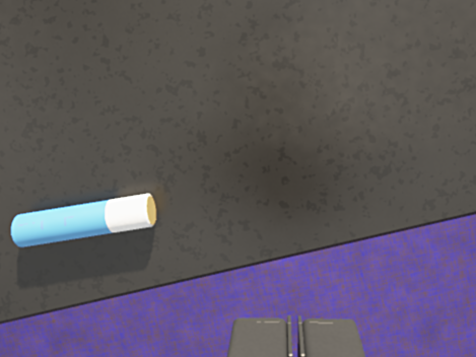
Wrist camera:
Tell me how much farther the gripper must advance to line up with the battery. (Unit: cm) Roughly is fine.
3
For alignment with point (66, 65), how much vertical motion in the tool frame does the gripper need? (Unit: cm) Roughly is fine.
up by 7
How far should I advance the hand so its fingertips are level with point (66, 65)? (Unit: cm) Roughly is fine.
4
